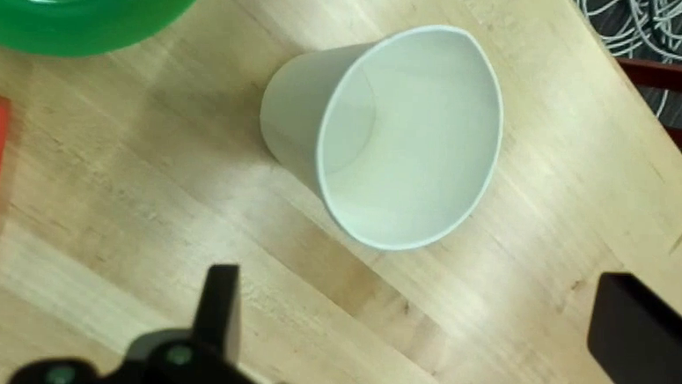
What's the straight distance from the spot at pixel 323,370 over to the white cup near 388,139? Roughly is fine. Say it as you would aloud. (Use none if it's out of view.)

Fourteen centimetres

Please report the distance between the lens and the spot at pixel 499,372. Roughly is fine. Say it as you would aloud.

Forty-one centimetres

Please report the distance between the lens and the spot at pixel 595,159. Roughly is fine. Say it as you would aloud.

Forty centimetres

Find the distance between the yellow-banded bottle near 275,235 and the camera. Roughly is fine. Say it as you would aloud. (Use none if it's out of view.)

none

